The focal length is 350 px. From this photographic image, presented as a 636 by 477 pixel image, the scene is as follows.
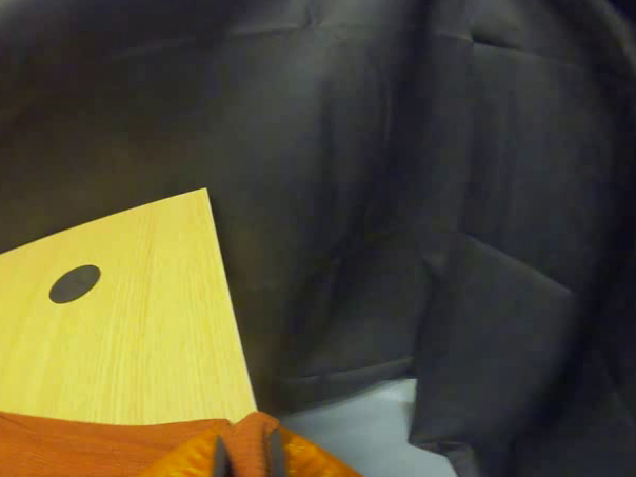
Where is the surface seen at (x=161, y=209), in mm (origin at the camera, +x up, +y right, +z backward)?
(48, -197, -400)

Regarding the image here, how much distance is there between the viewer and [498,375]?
570mm

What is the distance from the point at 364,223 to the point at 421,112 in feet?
0.730

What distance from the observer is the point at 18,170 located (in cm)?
29.6

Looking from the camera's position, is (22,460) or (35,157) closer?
(22,460)

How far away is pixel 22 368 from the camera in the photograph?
6.65 inches

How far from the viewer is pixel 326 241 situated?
537mm

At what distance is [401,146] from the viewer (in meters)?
0.490

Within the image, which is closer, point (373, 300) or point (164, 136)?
point (164, 136)

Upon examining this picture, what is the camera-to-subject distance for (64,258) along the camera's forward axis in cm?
31.0

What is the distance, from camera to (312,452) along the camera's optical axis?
98mm

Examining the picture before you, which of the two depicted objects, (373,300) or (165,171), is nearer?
(165,171)

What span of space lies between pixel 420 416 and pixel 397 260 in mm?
577

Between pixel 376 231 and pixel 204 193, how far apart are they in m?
0.284

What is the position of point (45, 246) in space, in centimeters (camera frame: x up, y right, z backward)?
(0.0, -35.2, -34.1)

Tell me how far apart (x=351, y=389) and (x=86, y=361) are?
794 mm

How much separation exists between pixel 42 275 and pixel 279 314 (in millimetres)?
401

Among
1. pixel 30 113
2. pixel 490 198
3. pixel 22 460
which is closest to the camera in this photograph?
pixel 22 460

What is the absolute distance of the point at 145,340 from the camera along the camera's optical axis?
0.203m

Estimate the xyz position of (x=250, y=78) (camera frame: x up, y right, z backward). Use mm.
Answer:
(226, -71, -370)

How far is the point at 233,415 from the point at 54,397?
13.2cm

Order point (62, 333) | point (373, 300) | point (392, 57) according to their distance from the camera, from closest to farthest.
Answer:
point (62, 333), point (392, 57), point (373, 300)

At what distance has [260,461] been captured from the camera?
9.7 centimetres
